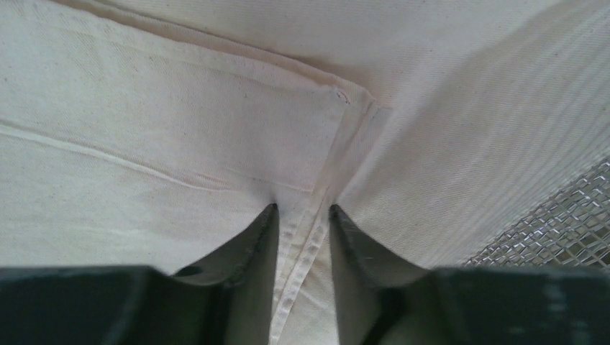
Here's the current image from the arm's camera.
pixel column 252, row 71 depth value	0.12 meters
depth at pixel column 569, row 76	0.11 meters
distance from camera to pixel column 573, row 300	0.03 meters
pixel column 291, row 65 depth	0.12 meters
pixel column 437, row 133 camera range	0.13 meters
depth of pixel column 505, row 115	0.12 meters
